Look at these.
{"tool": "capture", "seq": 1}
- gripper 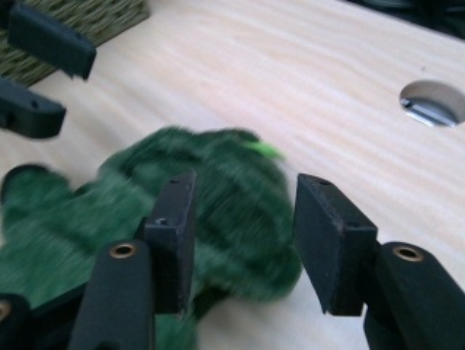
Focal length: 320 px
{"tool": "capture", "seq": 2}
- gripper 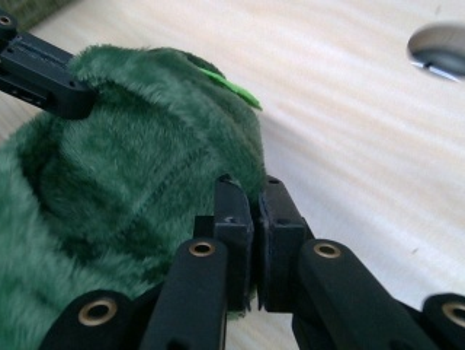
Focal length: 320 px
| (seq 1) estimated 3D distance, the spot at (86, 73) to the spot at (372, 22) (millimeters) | 274 |
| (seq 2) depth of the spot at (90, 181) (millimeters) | 132 |
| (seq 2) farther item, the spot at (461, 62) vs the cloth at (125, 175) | spot at (461, 62) |
